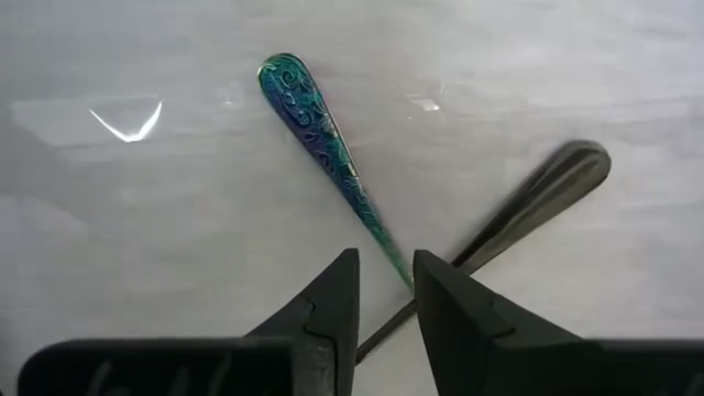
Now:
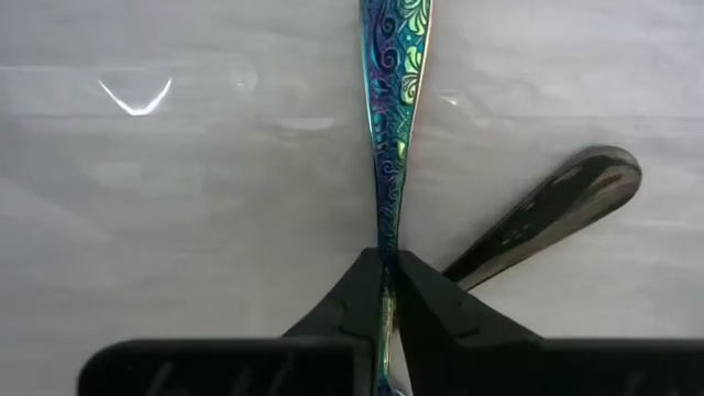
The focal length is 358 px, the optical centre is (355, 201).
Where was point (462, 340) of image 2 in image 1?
on the gripper
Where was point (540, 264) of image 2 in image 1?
[537, 242]
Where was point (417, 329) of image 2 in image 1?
on the gripper
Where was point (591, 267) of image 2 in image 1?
[580, 241]
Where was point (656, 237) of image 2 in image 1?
[630, 210]
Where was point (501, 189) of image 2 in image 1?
[499, 181]
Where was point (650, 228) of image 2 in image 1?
[625, 203]
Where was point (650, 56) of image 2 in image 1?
[608, 66]
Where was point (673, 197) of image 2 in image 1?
[640, 176]
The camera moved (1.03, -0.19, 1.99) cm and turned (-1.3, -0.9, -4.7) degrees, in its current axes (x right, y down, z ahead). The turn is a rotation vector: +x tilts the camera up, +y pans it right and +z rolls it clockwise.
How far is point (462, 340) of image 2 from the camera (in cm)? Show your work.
Same point in image 1: it moves with the camera, so can't triangulate
Depth ≈ 5.6 cm
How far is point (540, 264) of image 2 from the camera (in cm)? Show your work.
Same point in image 1: (537, 242)
Lens distortion: small
Corrected for the turn = (537, 242) rotated by (1.3, 0.9, 4.7) degrees = (540, 249)
Shift in y = 249 − 264 = -15 px
Pixels from centre = 249 − 201 = 48 px
Depth = (focal length × move down − pixels from centre × move ahead) ÷ shift = (358 × (-0.19) − 48 × 1.99) ÷ (-15) = (-68.02 − 95.52) ÷ (-15) = -163.54 ÷ (-15) = 10.9 cm
